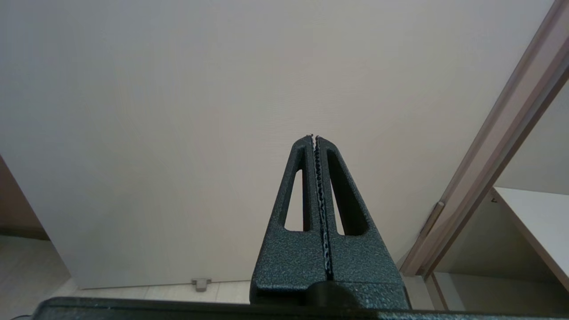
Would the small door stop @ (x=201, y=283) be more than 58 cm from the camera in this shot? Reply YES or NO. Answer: YES
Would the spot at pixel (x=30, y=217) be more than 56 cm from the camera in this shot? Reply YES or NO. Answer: YES
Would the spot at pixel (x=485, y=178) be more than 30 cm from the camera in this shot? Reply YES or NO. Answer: YES
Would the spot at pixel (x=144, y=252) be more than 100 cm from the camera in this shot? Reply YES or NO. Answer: NO
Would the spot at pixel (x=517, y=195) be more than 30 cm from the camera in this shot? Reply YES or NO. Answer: YES
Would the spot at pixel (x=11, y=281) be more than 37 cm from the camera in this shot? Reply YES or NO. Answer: YES
